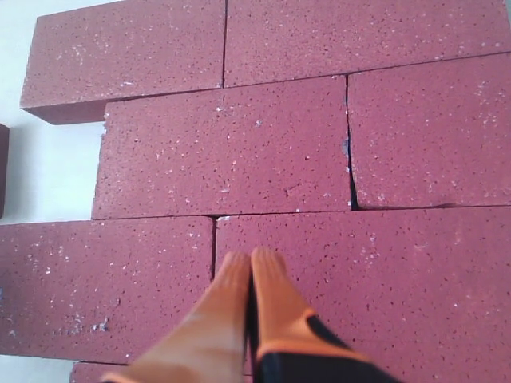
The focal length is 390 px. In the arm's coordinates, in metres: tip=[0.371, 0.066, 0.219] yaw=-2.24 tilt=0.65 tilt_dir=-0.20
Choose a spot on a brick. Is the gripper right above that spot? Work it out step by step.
Brick: pixel (429, 124)
Where the gripper would land: (330, 268)
Error right in the picture ≈ 0.078 m
Error up in the picture ≈ 0.111 m
Picture right, in the arm's axes = (cos(yaw), sin(yaw)) = (cos(-2.24), sin(-2.24)) = (-0.620, -0.784)
Picture up, in the arm's axes = (-sin(yaw), cos(yaw)) = (0.784, -0.620)
Move = error right · picture right + error up · picture up = 0.078 · (-0.620, -0.784) + 0.111 · (0.784, -0.620) = (0.039, -0.130) m
New position = tip + move = (0.371, 0.066) + (0.039, -0.130) = (0.410, -0.064) m
Length of the move = √(0.039² + (-0.130)²) = 0.136 m
Lined up (within 0.02 m)? 0.136 ≥ 0.02, so no
